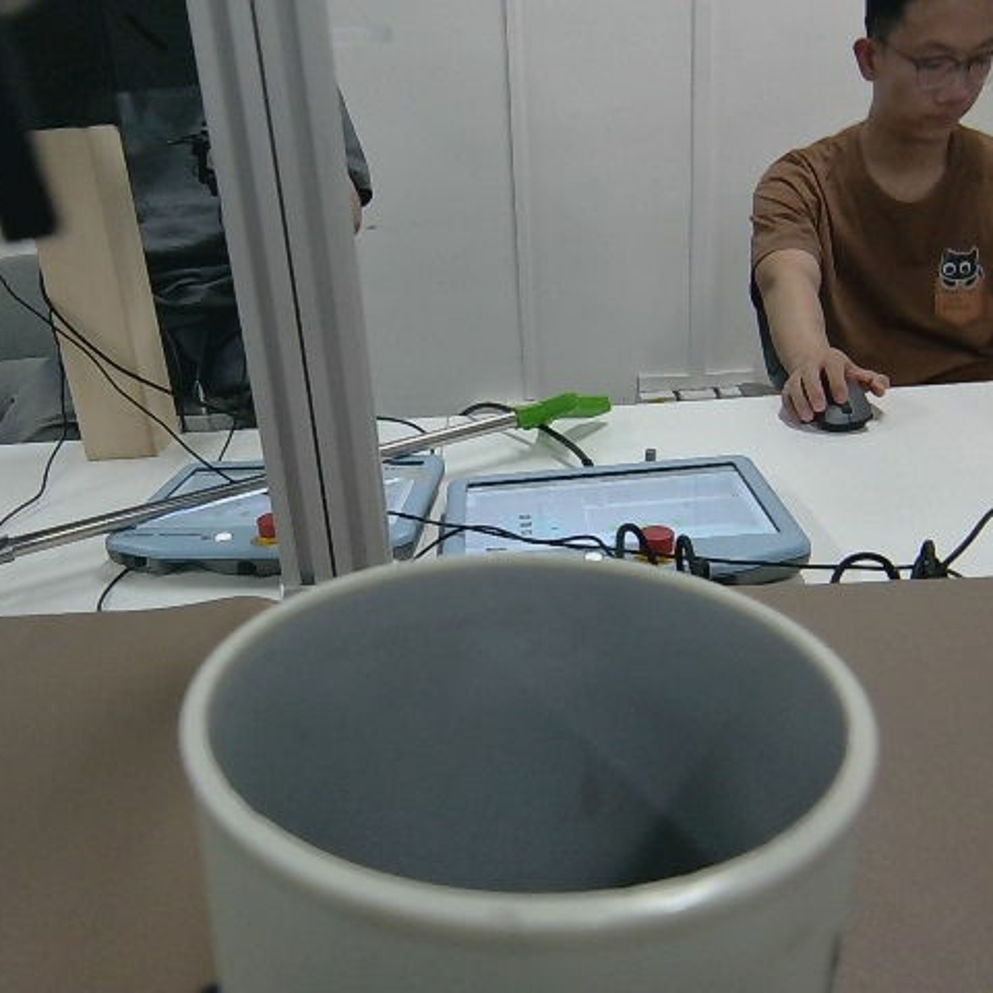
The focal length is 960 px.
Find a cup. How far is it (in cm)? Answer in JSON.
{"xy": [540, 774], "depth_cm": 16.1}
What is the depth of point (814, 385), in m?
1.10
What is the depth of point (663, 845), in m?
0.15
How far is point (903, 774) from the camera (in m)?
0.41
